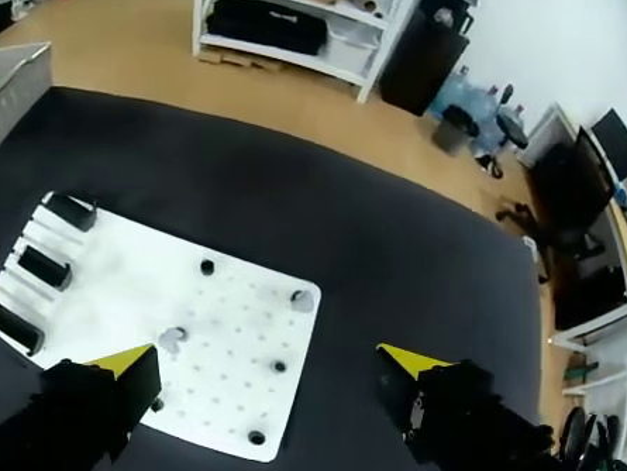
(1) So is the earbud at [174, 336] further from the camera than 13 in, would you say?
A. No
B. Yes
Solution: A
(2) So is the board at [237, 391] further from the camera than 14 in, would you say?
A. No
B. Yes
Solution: A
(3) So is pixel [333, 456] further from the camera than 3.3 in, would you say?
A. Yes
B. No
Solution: A
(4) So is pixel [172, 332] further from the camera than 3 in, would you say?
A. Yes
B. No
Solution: A
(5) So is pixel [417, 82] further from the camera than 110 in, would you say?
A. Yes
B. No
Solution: B
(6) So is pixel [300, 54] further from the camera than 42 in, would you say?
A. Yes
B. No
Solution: A
